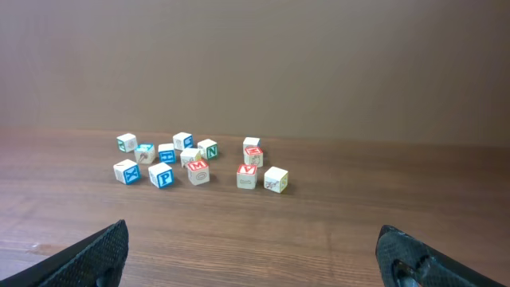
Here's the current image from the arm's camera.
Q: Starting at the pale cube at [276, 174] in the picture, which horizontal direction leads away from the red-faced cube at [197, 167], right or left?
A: right
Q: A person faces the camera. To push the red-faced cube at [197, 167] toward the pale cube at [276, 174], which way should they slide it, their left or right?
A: left
